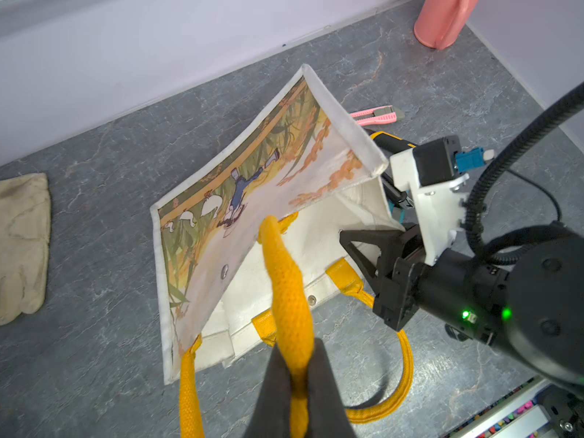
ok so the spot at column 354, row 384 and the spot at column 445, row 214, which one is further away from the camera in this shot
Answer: spot at column 354, row 384
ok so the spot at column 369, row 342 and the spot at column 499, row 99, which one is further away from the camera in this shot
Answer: spot at column 499, row 99
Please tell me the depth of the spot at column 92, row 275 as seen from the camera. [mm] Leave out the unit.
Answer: 420
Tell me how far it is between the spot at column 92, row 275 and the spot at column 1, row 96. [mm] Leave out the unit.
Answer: 325
